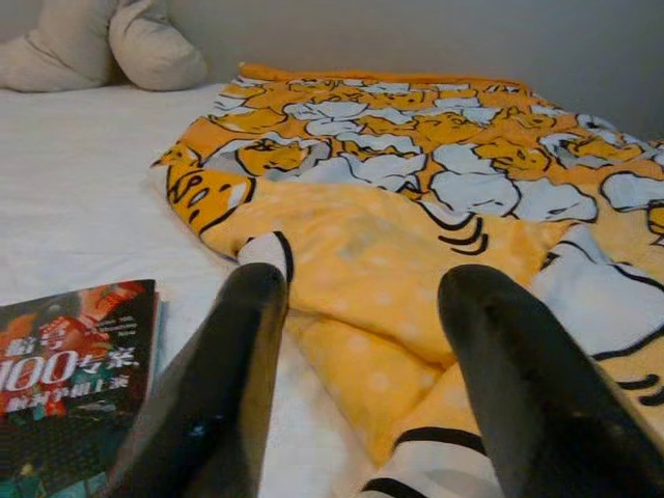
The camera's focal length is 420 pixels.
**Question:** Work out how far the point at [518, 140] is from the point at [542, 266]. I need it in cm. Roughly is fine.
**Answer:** 45 cm.

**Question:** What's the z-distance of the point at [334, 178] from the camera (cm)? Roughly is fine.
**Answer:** 51 cm.

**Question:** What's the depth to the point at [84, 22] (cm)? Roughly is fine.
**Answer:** 95 cm.

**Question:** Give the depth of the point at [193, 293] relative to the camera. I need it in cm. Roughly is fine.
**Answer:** 33 cm.

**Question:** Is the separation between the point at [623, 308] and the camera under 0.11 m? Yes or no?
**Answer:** No.

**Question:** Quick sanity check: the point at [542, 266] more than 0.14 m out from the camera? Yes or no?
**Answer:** Yes.

